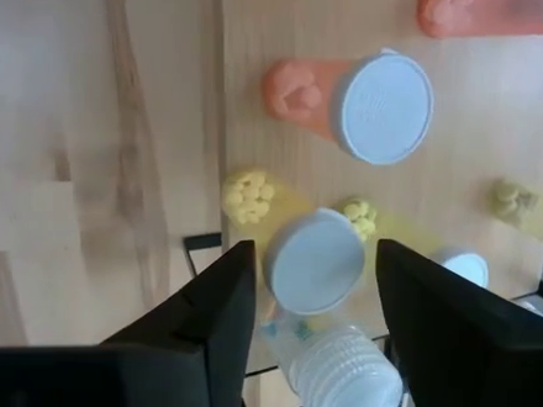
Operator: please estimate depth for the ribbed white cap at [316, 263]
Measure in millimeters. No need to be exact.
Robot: 101
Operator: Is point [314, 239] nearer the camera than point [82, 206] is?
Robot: yes
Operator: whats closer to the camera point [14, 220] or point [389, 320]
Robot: point [389, 320]
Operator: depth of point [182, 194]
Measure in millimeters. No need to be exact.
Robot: 297
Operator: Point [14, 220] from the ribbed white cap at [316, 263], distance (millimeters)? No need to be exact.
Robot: 241
